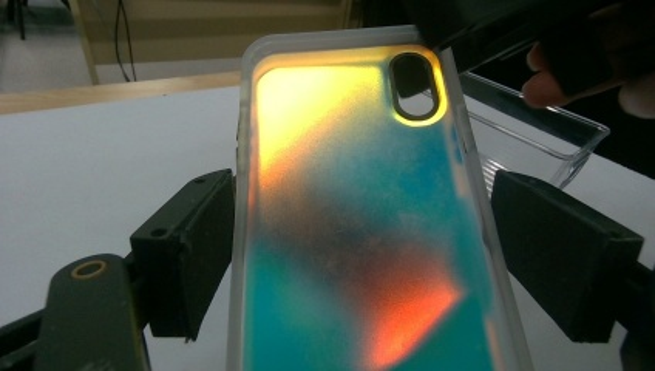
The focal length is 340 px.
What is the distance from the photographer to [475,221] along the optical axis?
0.272ft

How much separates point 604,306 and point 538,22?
120mm

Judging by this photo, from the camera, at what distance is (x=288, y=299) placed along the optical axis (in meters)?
0.08

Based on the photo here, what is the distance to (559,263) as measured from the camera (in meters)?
0.07

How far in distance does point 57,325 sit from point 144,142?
282 millimetres

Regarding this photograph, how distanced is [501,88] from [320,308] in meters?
0.32

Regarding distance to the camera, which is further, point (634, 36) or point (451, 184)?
point (634, 36)

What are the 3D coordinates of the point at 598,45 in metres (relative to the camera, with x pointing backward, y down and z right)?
(-0.155, -0.065, 0.126)

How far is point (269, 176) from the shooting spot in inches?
3.55

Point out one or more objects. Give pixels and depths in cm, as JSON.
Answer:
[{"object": "case", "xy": [348, 201], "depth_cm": 8.7}]

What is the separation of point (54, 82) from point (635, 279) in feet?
5.49

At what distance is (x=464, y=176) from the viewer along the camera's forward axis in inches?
3.43

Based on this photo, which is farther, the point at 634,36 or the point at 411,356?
the point at 634,36

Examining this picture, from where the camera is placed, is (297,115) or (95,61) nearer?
(297,115)

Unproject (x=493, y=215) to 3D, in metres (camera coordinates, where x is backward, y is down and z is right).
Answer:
(-0.085, 0.008, 0.042)

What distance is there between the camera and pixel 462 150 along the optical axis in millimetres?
89

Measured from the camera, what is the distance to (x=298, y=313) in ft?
0.25

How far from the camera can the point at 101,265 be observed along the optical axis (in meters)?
0.07
